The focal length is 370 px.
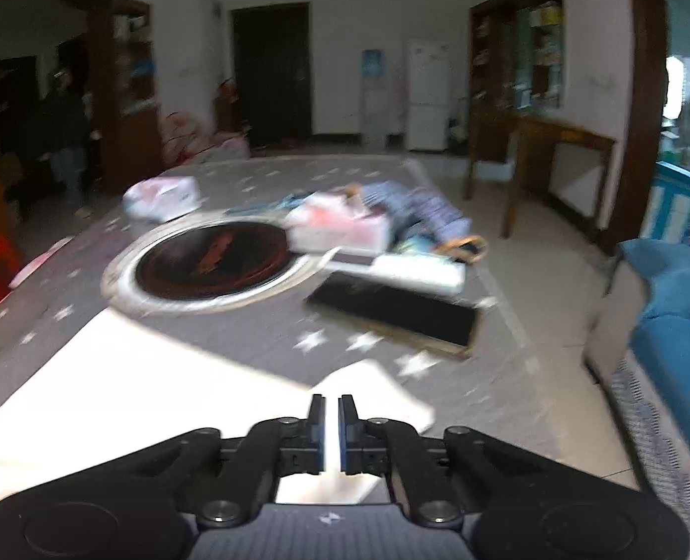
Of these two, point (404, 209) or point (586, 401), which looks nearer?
point (404, 209)

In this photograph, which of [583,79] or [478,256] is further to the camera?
[583,79]

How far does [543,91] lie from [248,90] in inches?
136.42

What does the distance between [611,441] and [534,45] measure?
339.0cm

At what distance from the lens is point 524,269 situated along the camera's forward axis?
184.9 centimetres

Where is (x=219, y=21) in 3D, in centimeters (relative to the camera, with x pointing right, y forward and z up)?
(-152.0, 366.1, 333.8)

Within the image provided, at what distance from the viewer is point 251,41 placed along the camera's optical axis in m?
3.94

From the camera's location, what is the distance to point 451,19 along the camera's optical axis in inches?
148.00

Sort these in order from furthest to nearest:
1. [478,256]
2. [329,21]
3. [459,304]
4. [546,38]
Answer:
[329,21] > [546,38] > [478,256] > [459,304]

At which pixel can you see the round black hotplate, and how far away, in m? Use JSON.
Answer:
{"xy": [215, 263], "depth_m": 0.462}

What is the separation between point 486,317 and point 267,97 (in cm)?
477.9

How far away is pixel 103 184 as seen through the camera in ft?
11.34

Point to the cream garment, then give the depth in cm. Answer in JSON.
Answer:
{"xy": [140, 381], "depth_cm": 26.4}

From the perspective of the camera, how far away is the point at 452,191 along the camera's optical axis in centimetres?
297.4

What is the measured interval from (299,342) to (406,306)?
10.8cm

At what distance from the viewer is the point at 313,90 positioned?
4327mm

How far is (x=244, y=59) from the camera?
4047 mm

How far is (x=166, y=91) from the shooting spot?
11.407ft

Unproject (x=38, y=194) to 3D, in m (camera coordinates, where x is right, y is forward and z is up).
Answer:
(-3.686, 3.257, 1.153)
